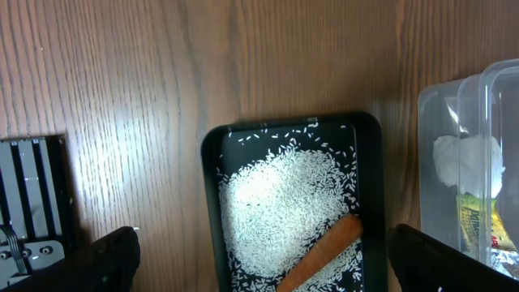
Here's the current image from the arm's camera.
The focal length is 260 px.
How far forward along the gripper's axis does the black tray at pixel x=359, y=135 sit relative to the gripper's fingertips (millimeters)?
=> 212mm
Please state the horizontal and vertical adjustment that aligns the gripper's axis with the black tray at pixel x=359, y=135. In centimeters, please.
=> right 11.5cm; down 5.1cm
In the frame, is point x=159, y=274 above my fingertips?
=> no
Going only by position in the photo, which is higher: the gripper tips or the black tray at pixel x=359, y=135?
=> the black tray at pixel x=359, y=135
